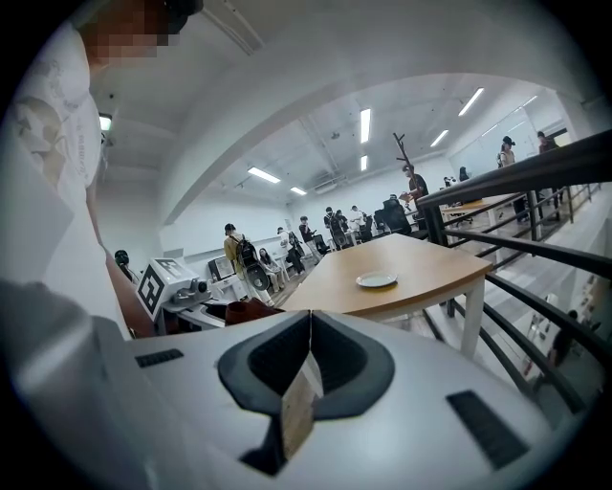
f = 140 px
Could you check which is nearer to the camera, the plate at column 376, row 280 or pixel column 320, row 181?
plate at column 376, row 280

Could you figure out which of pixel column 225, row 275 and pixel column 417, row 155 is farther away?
pixel column 417, row 155

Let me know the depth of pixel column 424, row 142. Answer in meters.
3.80

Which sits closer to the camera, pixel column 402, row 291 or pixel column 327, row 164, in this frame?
pixel column 402, row 291

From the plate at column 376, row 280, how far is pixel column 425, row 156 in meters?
6.39

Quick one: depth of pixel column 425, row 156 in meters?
4.06

